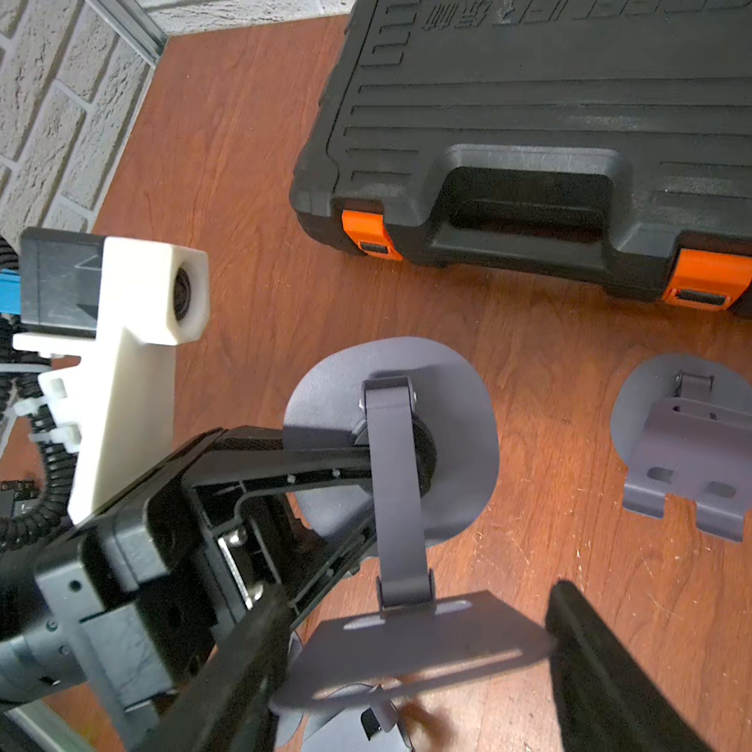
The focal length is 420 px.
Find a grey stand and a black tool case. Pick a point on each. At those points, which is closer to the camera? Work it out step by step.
Grey stand: at (702, 447), depth ~ 20.4 cm
Black tool case: at (577, 139), depth ~ 25.4 cm
Depths: 20.4 < 25.4
Answer: grey stand
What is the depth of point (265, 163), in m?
0.453
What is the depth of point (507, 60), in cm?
28.3
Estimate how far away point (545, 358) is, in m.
0.308
